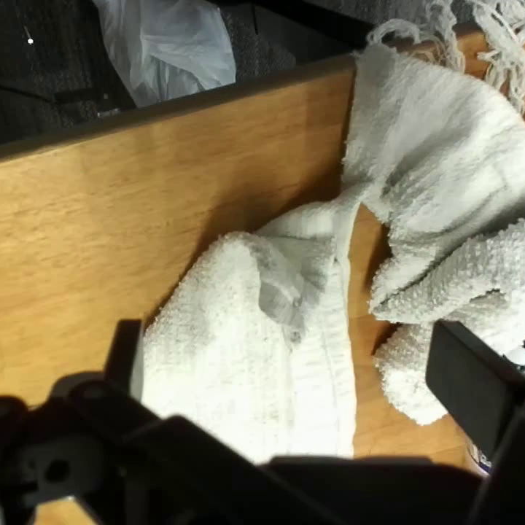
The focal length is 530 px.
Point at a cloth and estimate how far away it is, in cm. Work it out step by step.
Location: (248, 365)
Edge pixels: (154, 321), (346, 326)
Size in the image = √((346 - 154)² + (326 - 321)²) = 192 px
Actual size ≈ 10.4 cm
Distance from the camera = focal length · actual size / size in the image = 530 · 10.4 / 192 = 28.7 cm
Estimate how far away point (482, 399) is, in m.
0.133
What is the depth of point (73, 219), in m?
0.249
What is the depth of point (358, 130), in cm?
22.9
